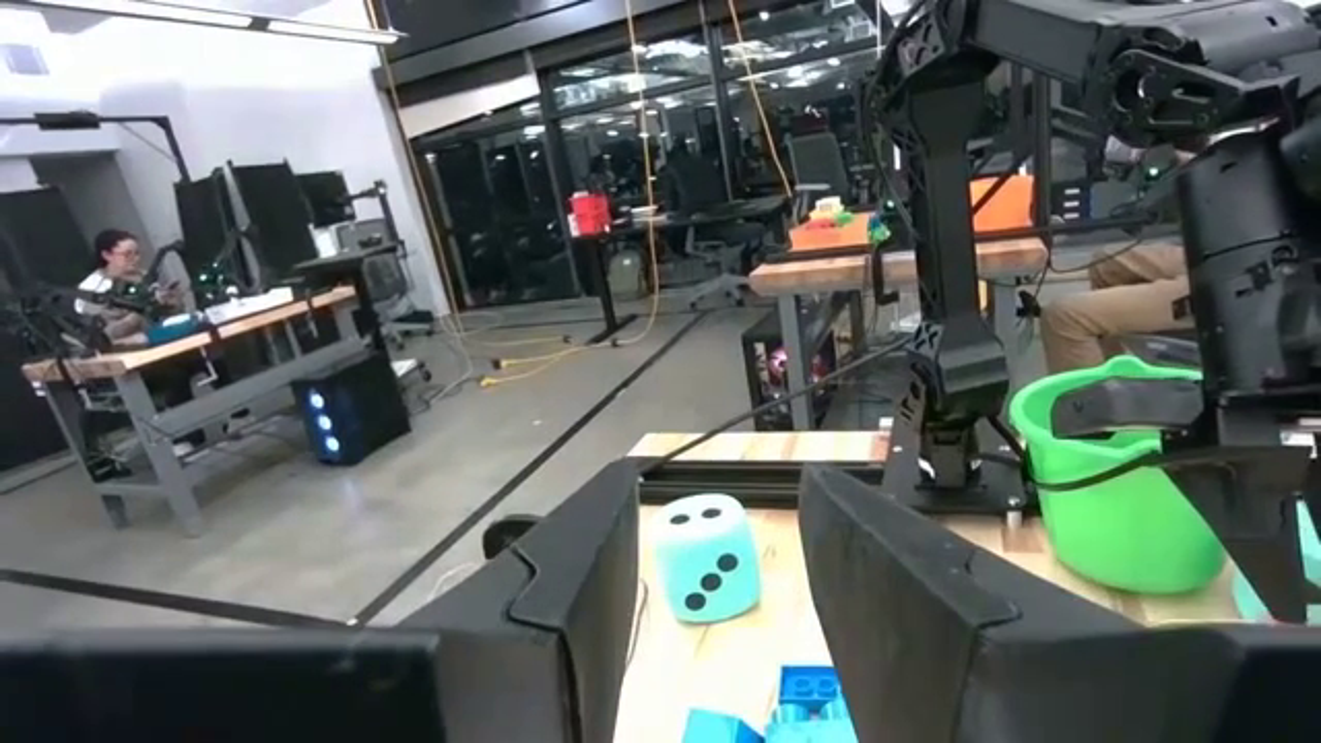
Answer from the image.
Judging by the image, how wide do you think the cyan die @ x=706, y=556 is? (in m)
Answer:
Around 0.083 meters across.
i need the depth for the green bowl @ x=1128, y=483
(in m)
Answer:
Roughly 0.450 meters from the viewpoint.
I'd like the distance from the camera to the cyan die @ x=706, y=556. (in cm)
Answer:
The depth is 54.0 centimeters.
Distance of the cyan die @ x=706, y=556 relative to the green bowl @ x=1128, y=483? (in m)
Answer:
About 0.303 meters apart.
